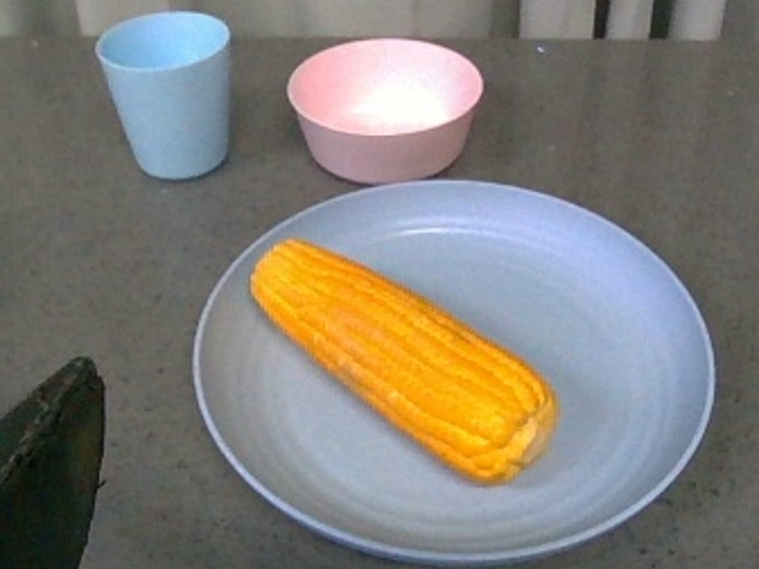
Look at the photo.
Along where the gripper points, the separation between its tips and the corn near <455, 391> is 18.7 cm.
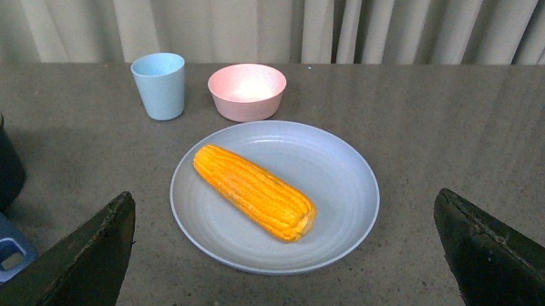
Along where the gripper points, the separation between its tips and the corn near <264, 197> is 19.9 cm.
